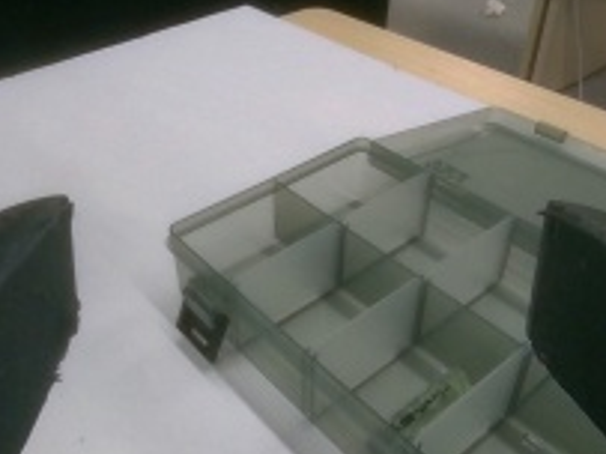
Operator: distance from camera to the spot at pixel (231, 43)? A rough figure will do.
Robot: 56cm
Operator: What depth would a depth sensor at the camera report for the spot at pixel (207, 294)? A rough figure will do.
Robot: 28cm
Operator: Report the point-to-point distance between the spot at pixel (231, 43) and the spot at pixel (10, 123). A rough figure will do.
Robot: 21cm
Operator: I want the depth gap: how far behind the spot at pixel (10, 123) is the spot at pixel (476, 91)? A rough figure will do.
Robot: 10cm
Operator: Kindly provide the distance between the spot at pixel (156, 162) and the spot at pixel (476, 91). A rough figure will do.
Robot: 28cm
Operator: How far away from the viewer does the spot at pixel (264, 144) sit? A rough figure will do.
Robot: 43cm
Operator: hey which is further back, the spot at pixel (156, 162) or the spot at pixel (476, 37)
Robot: The spot at pixel (476, 37)
